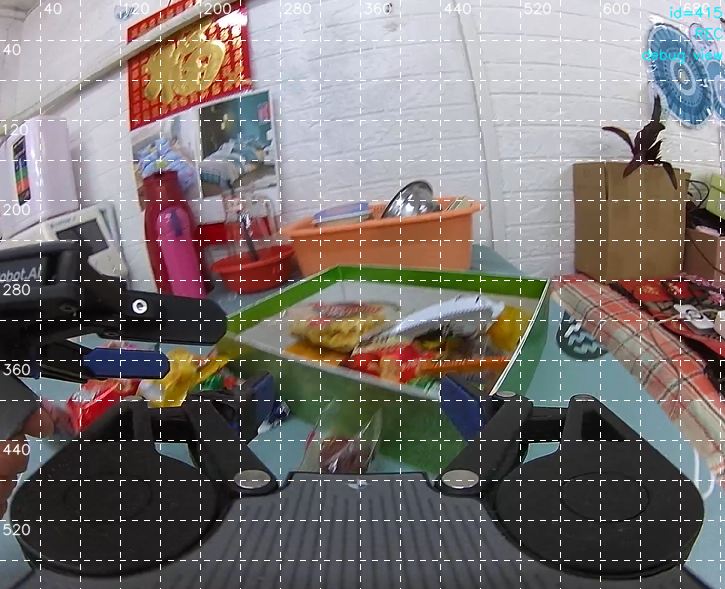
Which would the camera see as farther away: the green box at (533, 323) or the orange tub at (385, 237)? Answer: the orange tub
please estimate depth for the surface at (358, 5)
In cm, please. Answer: 57.5 cm
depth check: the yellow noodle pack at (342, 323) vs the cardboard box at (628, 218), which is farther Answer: the cardboard box
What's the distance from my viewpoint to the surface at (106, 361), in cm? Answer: 16.2 cm
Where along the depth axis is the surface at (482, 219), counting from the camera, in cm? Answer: 71.8 cm
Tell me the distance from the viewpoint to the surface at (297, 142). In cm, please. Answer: 69.2 cm
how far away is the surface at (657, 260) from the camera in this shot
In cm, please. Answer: 54.9 cm
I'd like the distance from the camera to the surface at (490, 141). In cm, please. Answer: 65.6 cm
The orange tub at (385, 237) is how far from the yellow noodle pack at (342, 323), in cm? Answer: 21.8 cm
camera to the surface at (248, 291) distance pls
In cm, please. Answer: 64.6 cm
